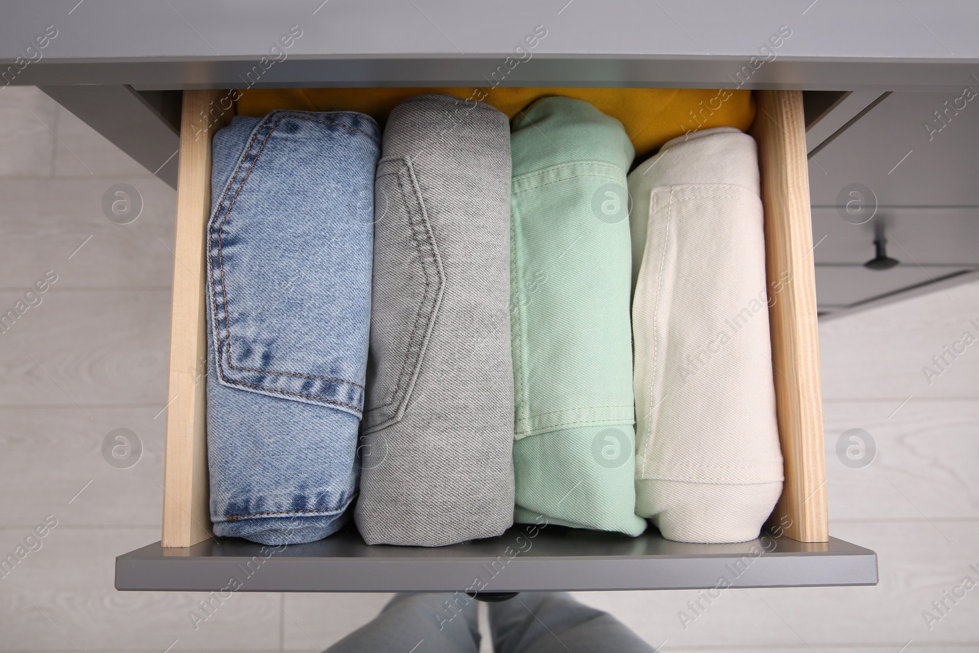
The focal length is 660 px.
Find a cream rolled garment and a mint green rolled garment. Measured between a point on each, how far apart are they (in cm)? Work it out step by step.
Cream rolled garment: at (702, 342), depth ~ 41.2 cm
Mint green rolled garment: at (572, 317), depth ~ 41.7 cm
Difference across the image ~ 8.2 cm
Depth difference = 41.7 - 41.2 = 0.5 cm
Total distance = sqrt(difference across the image**2 + depth difference**2) = sqrt(8.2**2 + 0.5**2) = 8.2 cm
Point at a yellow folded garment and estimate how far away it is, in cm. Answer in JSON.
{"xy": [614, 102], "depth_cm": 45.1}
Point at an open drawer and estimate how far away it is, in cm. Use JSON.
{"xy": [515, 548], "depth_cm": 40.2}
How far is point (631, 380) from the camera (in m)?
0.429
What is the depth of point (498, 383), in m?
0.405
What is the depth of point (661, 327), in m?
0.429
